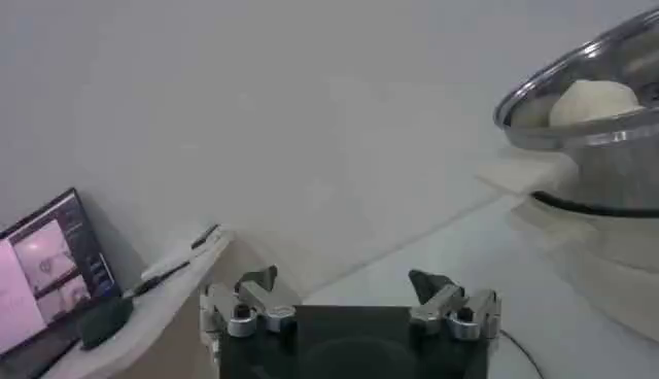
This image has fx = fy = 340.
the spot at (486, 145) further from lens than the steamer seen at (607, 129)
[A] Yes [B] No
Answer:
[A]
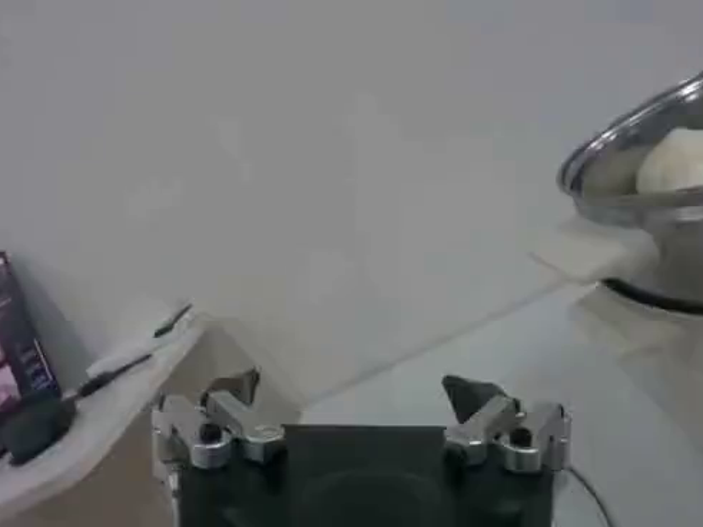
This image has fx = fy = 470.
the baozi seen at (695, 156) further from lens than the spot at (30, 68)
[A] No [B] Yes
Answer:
[A]
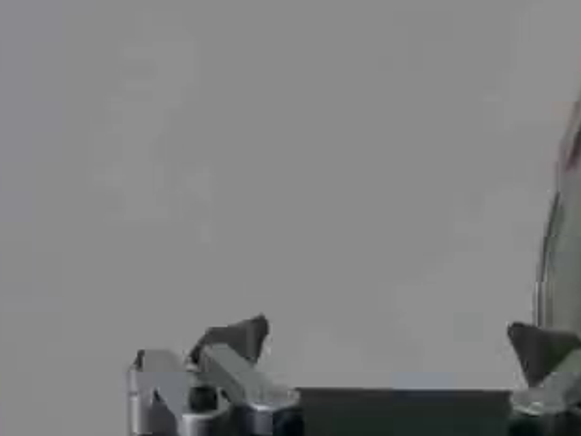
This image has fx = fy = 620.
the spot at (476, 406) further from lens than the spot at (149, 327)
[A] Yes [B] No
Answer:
[B]
